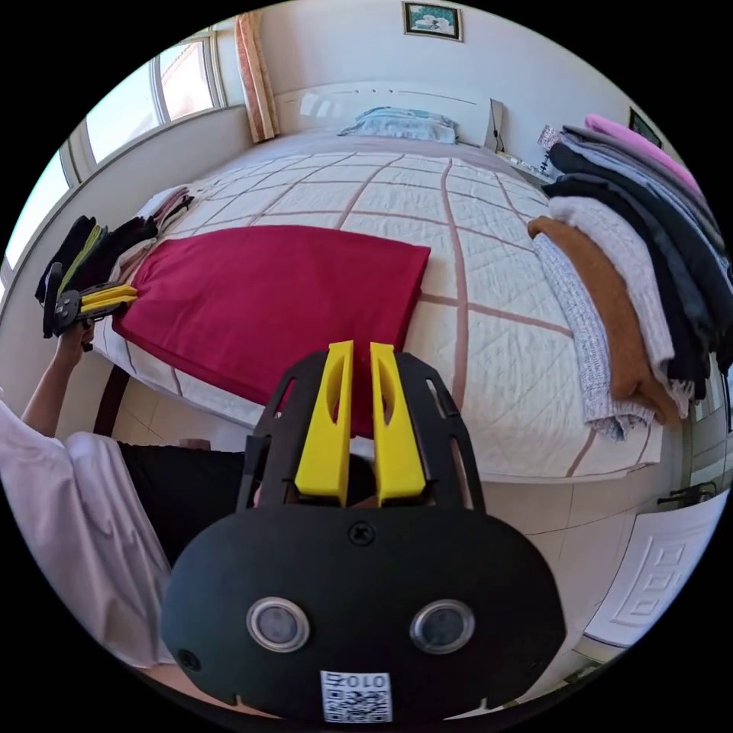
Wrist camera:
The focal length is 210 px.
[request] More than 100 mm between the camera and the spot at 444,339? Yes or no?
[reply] Yes
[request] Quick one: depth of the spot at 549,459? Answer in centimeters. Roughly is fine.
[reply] 17 cm
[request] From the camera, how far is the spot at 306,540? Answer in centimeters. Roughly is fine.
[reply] 4 cm
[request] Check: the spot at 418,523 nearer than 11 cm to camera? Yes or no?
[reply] Yes
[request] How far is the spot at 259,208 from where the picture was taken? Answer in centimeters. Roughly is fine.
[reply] 34 cm
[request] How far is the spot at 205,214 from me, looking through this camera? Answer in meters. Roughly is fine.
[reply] 0.38 m
